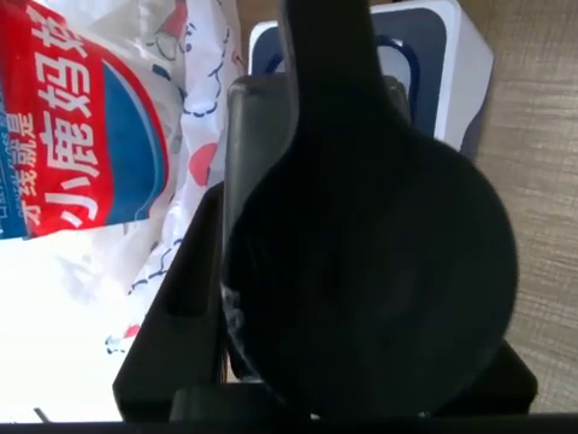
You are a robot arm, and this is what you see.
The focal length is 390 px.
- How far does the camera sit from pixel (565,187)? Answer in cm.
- ~14.9 centimetres.
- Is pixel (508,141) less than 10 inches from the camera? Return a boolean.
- True
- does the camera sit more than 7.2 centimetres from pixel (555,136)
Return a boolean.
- True
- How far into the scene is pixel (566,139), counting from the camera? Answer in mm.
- ~150 millimetres.
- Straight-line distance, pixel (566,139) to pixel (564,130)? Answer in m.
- ~0.003 metres.
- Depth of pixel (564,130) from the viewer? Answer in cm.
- ~15.0 centimetres.
